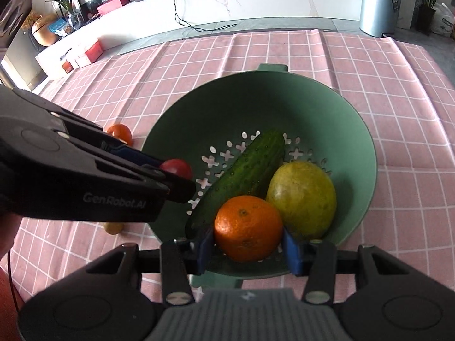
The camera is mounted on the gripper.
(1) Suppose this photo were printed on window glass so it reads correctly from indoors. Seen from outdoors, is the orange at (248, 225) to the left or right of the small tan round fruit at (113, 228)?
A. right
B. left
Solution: B.
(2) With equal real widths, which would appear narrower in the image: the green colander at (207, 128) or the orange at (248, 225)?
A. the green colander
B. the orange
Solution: A.
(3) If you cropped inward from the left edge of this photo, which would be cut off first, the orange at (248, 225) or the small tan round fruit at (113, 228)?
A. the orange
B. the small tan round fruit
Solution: B.
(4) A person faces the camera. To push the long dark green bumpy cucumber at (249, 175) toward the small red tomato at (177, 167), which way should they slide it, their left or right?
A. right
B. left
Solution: A.
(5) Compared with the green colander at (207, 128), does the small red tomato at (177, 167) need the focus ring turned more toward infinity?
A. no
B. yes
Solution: A.
